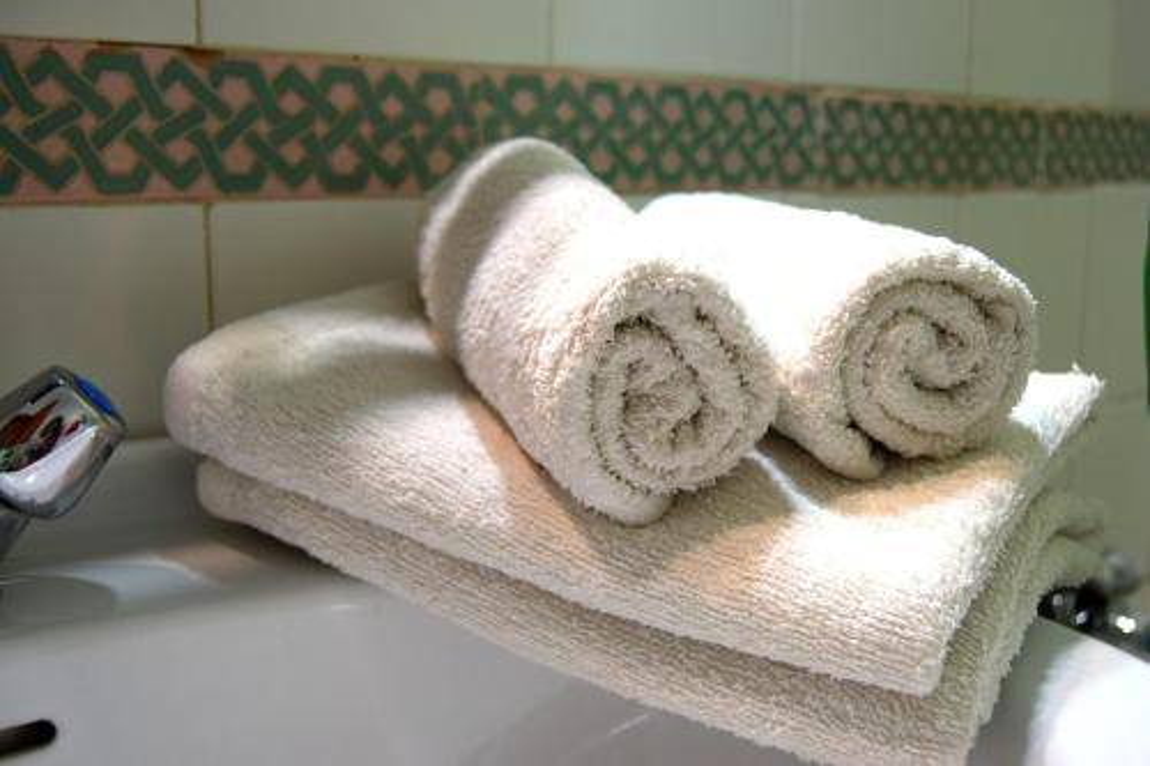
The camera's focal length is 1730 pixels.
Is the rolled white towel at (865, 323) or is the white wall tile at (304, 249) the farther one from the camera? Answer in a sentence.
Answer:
For the rolled white towel at (865, 323) versus the white wall tile at (304, 249), the deeper object is the white wall tile.
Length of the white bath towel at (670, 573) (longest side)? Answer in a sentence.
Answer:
The true length of the white bath towel at (670, 573), not its pixel size, is 375 mm.
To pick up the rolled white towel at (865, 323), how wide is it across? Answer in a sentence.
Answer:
The span of the rolled white towel at (865, 323) from edge to edge is 105 mm.
